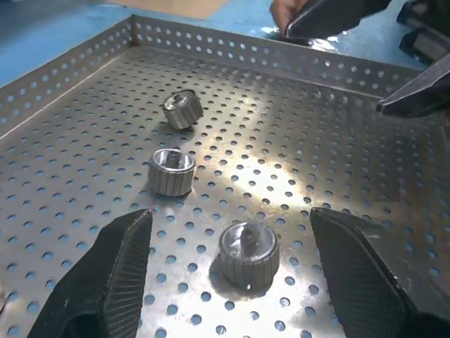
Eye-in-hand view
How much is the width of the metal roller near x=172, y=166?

3.2 cm

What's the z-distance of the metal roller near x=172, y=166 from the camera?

22.8 cm

